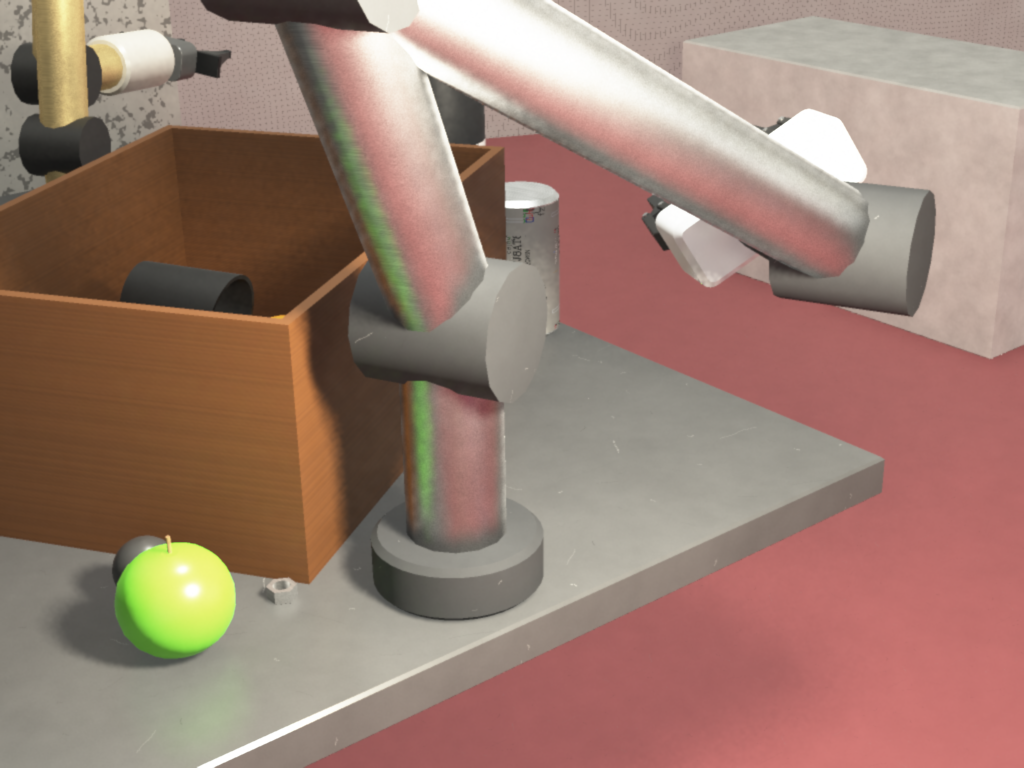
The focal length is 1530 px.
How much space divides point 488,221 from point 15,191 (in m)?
0.76

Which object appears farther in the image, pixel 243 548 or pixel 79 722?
pixel 243 548

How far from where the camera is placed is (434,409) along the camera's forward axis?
0.86 metres

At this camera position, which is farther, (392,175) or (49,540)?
(49,540)

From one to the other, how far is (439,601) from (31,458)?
283 millimetres

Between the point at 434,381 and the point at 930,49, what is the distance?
260.3cm

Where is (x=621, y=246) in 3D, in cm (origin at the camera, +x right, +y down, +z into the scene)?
(25.5, -32.1, 357.1)

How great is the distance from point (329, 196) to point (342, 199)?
12 mm

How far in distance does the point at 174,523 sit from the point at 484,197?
37.7 centimetres

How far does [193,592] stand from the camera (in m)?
0.83

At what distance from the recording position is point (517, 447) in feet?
3.62

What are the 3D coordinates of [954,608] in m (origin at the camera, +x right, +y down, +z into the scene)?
(0.611, 0.310, 2.115)

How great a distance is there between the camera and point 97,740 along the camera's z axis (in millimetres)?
795

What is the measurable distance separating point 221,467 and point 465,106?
477mm

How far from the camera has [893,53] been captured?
10.359 ft

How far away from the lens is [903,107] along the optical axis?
2913mm

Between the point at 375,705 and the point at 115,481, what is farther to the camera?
the point at 115,481

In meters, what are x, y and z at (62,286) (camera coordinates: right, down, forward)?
(-0.341, -0.074, 1.161)

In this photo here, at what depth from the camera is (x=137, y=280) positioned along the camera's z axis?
3.608 ft

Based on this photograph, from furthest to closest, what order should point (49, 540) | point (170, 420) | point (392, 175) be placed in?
point (49, 540)
point (170, 420)
point (392, 175)

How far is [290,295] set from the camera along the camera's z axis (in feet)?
4.33

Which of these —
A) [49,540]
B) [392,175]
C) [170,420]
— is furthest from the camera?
[49,540]

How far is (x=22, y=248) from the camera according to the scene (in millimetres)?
1108
